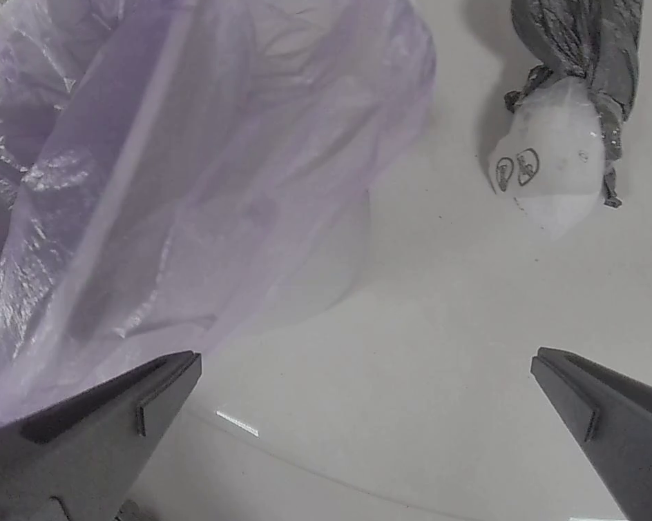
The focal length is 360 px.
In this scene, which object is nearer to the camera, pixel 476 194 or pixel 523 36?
pixel 523 36

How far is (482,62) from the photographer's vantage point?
267 mm

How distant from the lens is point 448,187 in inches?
10.74

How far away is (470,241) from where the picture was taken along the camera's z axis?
0.861 ft

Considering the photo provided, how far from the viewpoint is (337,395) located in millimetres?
293

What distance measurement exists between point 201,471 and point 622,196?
446 mm

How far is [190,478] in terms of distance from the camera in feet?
1.117

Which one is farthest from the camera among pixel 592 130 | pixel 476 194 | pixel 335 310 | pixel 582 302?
pixel 335 310

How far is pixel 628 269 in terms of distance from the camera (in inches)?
8.26

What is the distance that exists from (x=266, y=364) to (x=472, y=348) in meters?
0.175

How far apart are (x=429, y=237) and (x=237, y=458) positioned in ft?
0.873

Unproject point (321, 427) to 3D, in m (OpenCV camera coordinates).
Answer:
(-0.005, 0.139, 0.294)

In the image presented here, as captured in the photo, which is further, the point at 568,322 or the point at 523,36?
the point at 568,322

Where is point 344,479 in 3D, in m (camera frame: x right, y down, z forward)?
(0.012, 0.181, 0.281)

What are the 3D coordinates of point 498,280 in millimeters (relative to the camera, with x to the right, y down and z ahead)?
(127, 18, 251)

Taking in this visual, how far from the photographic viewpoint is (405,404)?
0.270 metres

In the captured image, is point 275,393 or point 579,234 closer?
point 579,234

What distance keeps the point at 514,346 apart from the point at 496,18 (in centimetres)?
29.2

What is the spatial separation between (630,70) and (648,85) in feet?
0.292

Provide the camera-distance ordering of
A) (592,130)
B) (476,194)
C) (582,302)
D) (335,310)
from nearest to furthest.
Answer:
(592,130)
(582,302)
(476,194)
(335,310)

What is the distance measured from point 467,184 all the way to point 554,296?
10.9 cm

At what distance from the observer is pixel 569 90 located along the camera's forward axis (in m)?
0.175

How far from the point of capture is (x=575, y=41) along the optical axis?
0.522 ft
